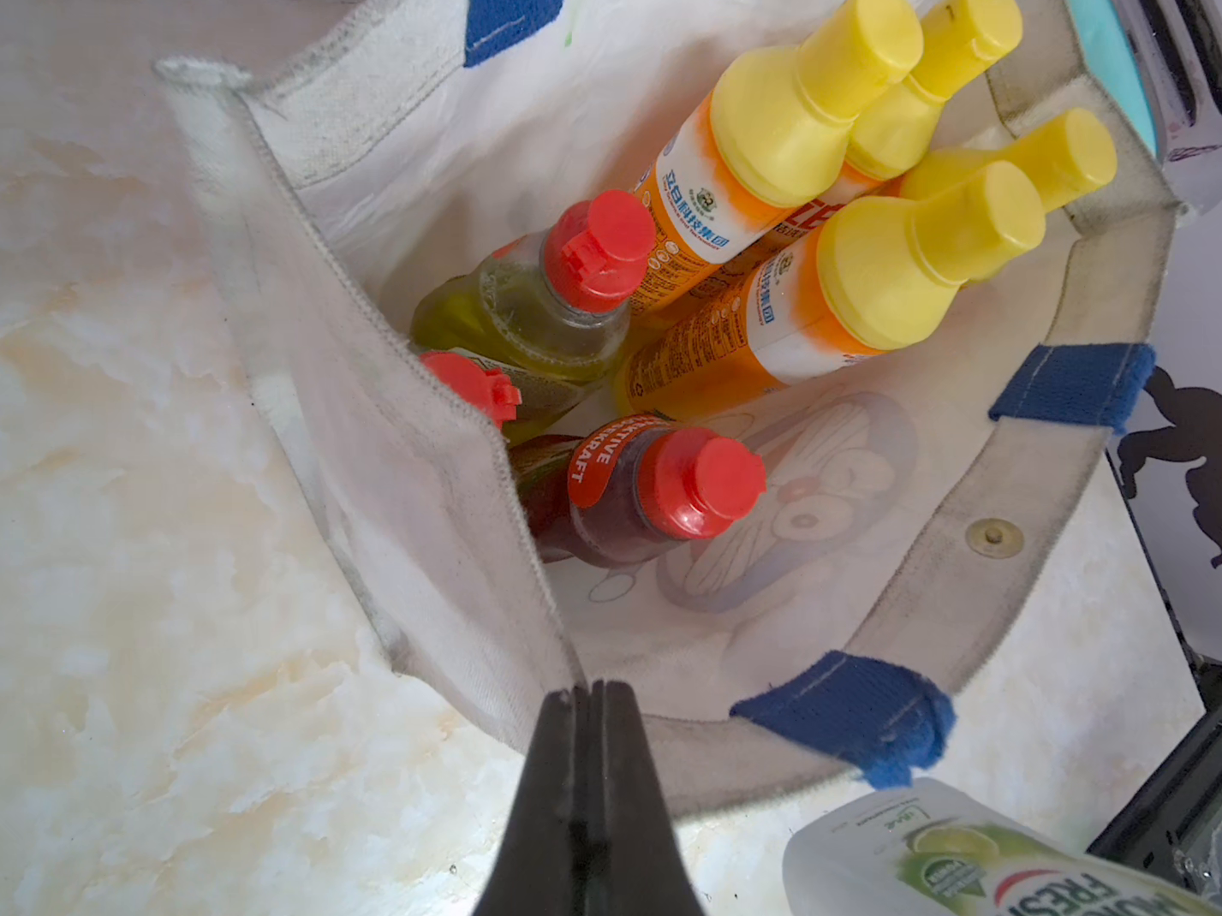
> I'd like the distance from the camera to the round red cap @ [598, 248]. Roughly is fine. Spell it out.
Sixteen centimetres.
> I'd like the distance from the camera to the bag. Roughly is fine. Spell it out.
Eighteen centimetres.
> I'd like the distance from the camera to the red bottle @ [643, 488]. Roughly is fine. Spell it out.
Seventeen centimetres.
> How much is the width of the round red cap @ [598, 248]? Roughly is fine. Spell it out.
Three centimetres.
